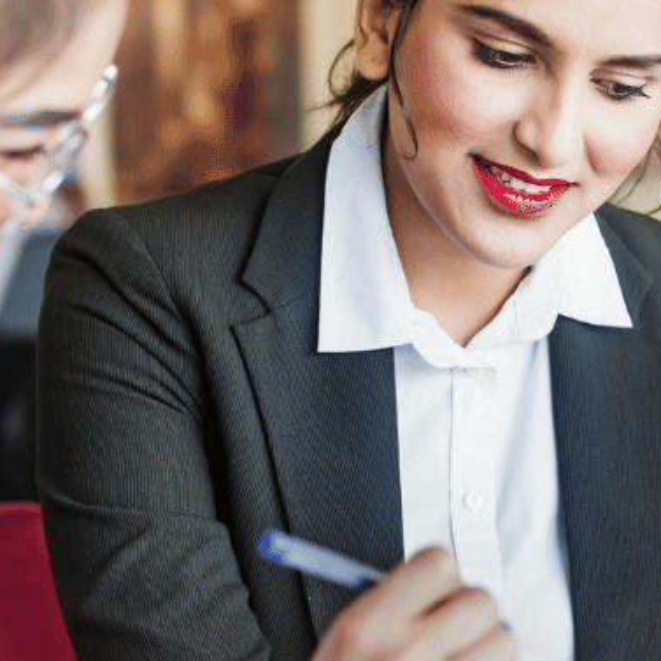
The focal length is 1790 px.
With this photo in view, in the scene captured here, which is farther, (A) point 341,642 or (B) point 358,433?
(B) point 358,433

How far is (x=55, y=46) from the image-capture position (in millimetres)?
884

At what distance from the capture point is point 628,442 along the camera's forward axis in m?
1.50

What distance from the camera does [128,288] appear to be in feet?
4.68

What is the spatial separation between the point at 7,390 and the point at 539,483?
120 inches

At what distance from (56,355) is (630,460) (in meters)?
0.48

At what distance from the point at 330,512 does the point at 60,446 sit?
8.6 inches

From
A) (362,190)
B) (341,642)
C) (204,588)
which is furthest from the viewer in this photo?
(362,190)

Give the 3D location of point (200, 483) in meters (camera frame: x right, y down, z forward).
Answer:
(-0.10, 0.12, 1.38)

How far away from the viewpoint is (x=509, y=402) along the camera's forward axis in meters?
1.52

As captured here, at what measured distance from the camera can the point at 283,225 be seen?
58.6 inches

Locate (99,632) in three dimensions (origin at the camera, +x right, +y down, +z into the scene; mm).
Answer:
(-167, 218, 1286)

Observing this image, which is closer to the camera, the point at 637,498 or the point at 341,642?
the point at 341,642

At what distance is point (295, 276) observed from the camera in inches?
57.5

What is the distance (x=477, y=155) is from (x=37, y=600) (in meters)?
0.59

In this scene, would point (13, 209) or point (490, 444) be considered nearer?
point (13, 209)

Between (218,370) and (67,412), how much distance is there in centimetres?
12

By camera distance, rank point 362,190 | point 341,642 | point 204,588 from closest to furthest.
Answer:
point 341,642
point 204,588
point 362,190

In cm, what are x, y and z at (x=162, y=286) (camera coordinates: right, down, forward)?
(-13, -3, 142)

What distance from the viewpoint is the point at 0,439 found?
434cm

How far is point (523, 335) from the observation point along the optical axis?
59.0 inches

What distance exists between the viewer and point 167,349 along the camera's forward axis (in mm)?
1414

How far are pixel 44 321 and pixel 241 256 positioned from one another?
17 cm
